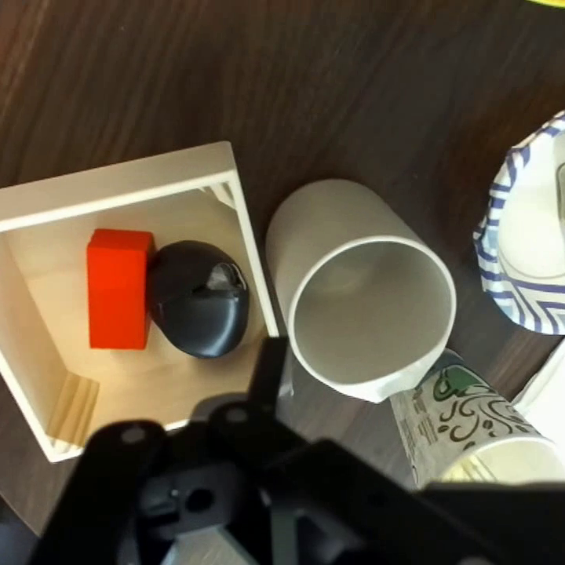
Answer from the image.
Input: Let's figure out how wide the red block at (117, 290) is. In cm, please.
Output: It's about 2.9 centimetres across.
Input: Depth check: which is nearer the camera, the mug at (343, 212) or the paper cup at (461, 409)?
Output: Going with the mug.
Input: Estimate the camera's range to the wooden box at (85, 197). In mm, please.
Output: Roughly 254 millimetres.
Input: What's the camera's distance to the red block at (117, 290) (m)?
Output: Looks like 0.293 metres.
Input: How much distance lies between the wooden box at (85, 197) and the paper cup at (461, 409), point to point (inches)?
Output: Roughly 8.9 inches.
